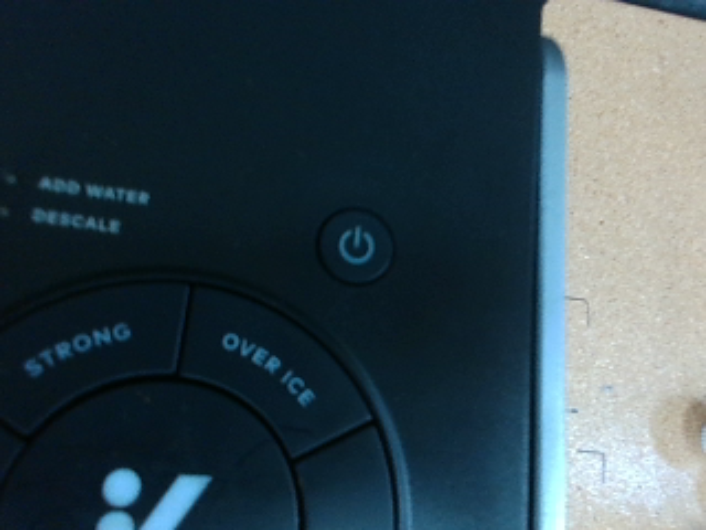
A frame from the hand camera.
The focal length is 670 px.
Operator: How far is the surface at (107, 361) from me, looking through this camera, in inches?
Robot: 3.6in
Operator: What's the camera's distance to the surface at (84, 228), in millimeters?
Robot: 96mm
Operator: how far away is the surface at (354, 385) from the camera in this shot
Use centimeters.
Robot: 9.9cm
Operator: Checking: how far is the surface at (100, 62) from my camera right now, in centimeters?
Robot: 10.1cm
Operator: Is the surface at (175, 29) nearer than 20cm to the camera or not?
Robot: yes
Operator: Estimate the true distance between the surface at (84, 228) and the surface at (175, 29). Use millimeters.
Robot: 34mm
